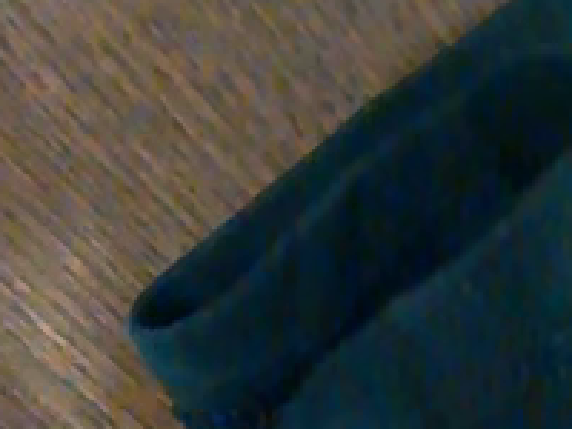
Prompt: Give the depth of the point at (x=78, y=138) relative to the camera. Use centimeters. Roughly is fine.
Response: 10

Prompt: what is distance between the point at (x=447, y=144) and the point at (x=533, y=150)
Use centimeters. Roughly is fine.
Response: 1

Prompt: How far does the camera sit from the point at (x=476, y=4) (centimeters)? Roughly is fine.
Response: 11

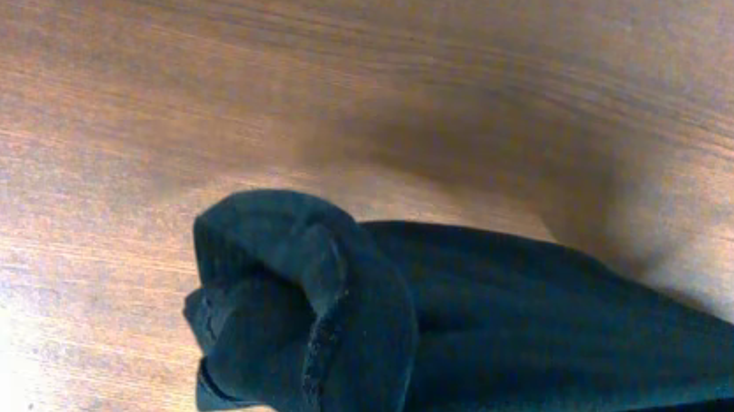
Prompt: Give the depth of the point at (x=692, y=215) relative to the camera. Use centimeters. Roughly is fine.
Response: 48

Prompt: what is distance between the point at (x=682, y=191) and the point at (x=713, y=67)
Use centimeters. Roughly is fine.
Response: 11

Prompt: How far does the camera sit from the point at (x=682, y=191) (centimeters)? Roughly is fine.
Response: 48

